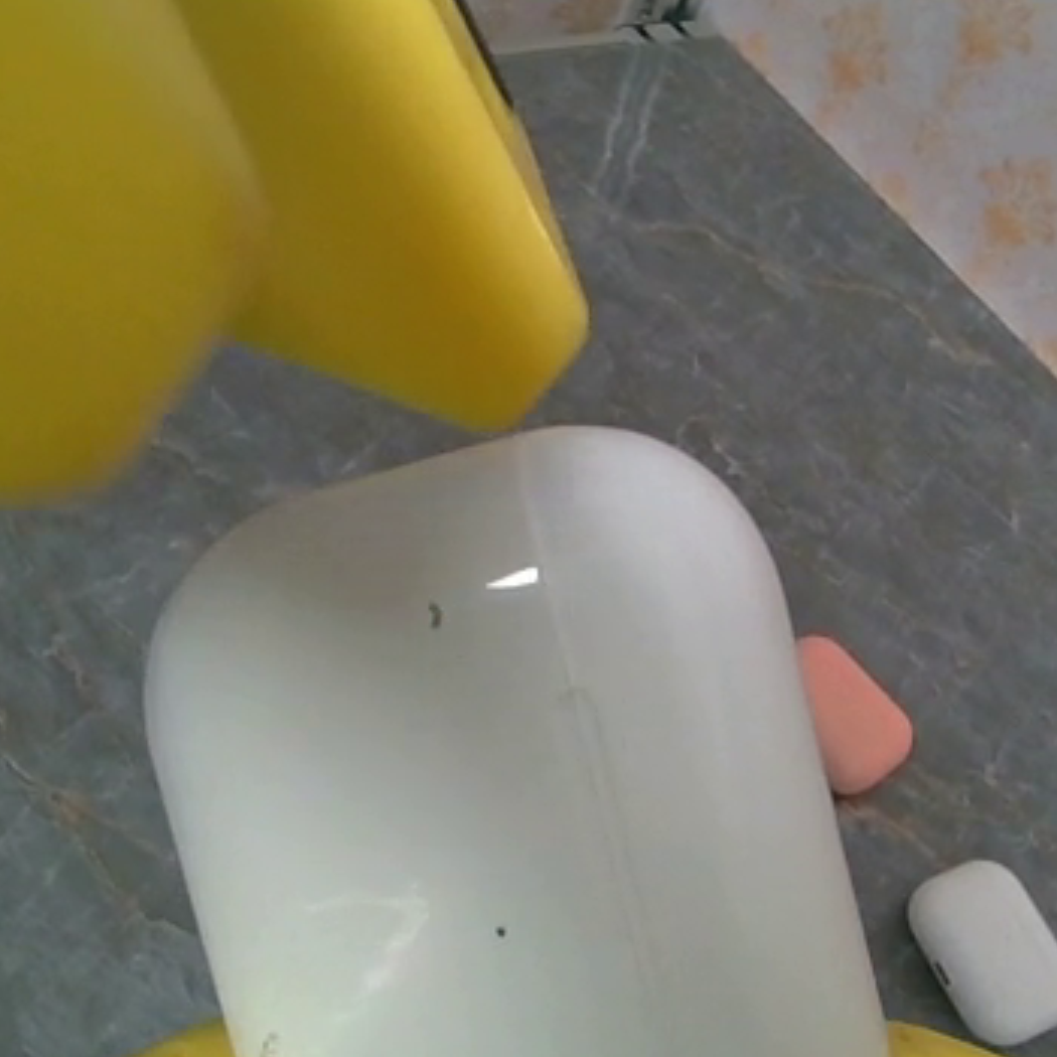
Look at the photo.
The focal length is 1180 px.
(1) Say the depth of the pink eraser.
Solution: Approx. 42.7 centimetres
